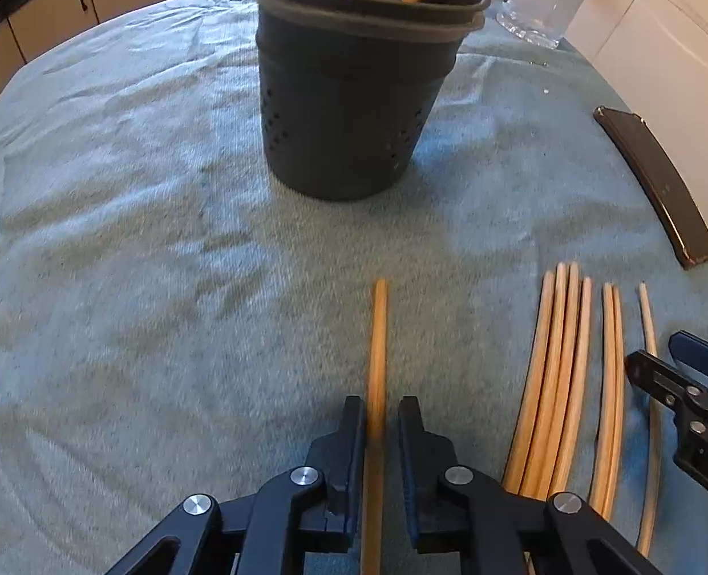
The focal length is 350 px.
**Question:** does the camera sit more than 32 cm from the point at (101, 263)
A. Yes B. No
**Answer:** B

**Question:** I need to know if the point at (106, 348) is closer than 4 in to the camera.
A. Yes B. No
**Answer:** B

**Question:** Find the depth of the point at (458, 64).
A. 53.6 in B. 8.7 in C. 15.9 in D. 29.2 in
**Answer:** B

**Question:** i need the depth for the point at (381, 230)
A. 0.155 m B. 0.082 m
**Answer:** A

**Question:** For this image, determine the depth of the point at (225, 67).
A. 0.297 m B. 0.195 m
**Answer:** B

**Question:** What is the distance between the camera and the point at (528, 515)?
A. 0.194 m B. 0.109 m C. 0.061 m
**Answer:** C

